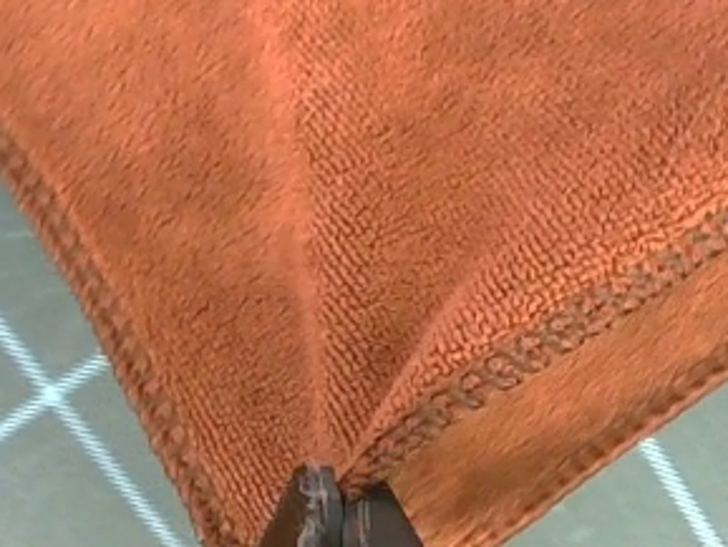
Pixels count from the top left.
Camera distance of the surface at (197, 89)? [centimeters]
About 16.7 centimeters from the camera.

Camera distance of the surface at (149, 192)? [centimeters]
About 16.6 centimeters from the camera.

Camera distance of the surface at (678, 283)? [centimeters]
About 13.9 centimeters from the camera.

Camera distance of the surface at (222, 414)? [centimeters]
About 15.4 centimeters from the camera.

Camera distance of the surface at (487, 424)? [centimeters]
About 14.0 centimeters from the camera.

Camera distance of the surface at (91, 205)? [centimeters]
About 16.8 centimeters from the camera.

